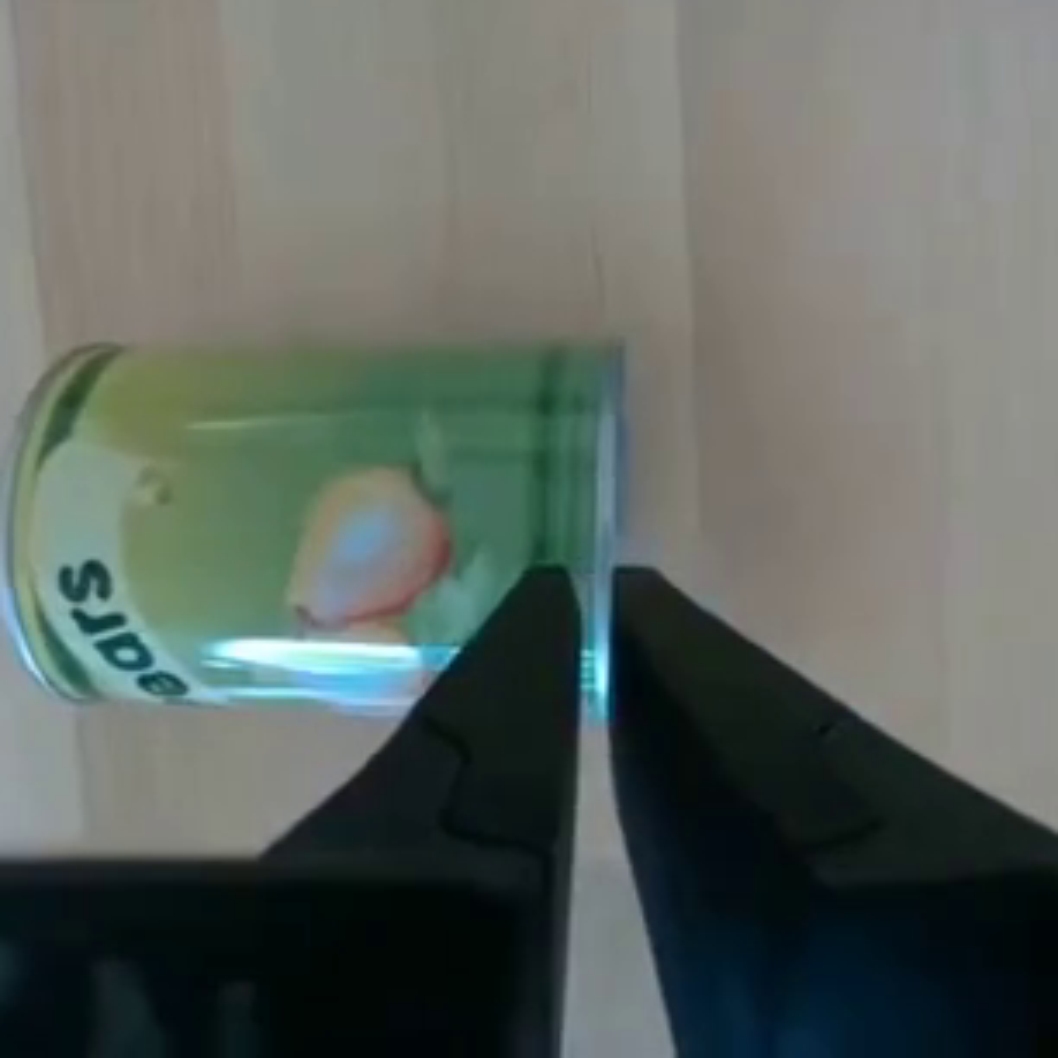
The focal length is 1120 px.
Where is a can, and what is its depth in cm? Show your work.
Pixel: (288, 506)
Endpoints: (311, 350), (311, 703)
Size in the image = 703 - 350 = 353 px
Physical size ≈ 5.5 cm
Depth = focal length * physical size / size in the image = 1120 * 5.5 / 353 = 17.5 cm
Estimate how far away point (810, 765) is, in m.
0.066
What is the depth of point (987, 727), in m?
0.223
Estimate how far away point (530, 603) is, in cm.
9.3
